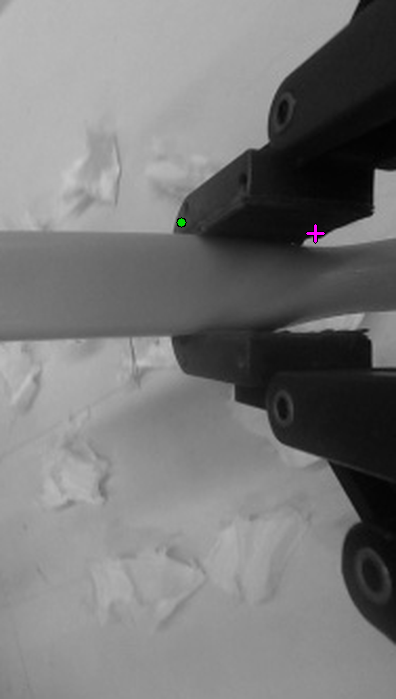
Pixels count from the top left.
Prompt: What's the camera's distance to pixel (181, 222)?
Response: 10.5cm

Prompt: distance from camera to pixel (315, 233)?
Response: 9.0cm

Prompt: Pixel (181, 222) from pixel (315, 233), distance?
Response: 3.2cm

